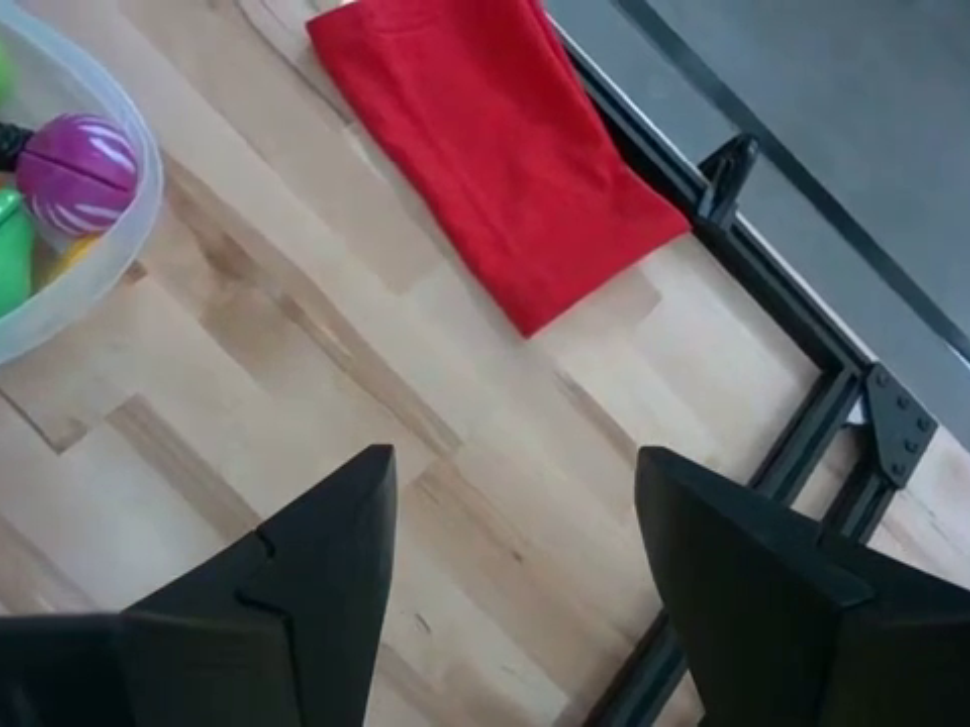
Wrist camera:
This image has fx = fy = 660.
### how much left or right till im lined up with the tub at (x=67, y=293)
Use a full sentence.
To be in line with the tub at (x=67, y=293), the fingertips should slide 7.3 in left.

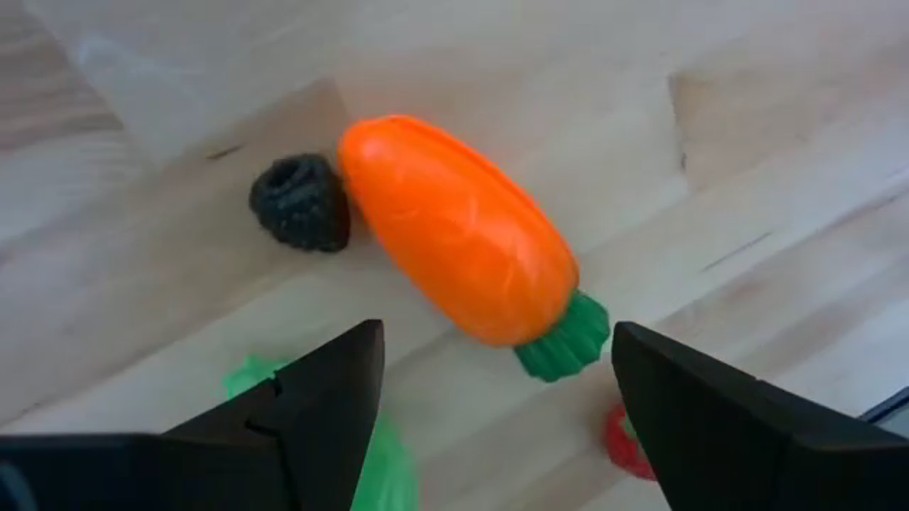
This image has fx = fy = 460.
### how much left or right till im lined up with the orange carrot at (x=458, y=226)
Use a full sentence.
To be in line with the orange carrot at (x=458, y=226), the fingertips should slide 0.4 in left.

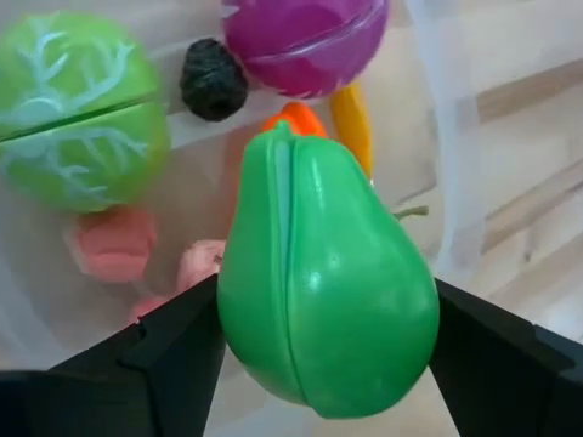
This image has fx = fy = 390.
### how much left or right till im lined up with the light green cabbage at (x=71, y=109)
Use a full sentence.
To be in line with the light green cabbage at (x=71, y=109), the fingertips should slide 2.5 in left.

